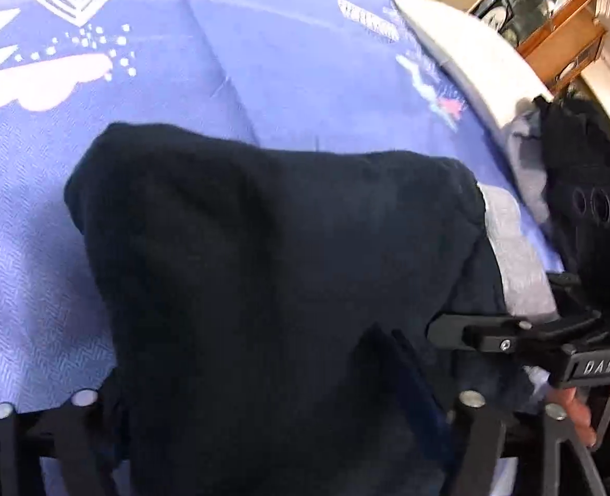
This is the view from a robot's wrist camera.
Is the surface at 342,342 in excess of 60mm from the lens? Return a boolean.

true

Estimate how far from the lens the surface at 119,39 is.

About 166mm from the camera.

How far into the scene is the surface at 139,484, counting from the camera?

It's roughly 64mm from the lens.

The surface at 465,401: more than 40mm from the lens or not? Return a boolean.

true

Are the camera and the surface at 58,75 separated by more than 50mm? Return a boolean.

true

Is the separation between the surface at 294,246 and the camera under 70mm? Return a boolean.

false

how far apart the surface at 119,39 and the surface at 342,342

I'd say 241mm.

What's the camera's distance to the surface at 437,350?

That's 136mm.

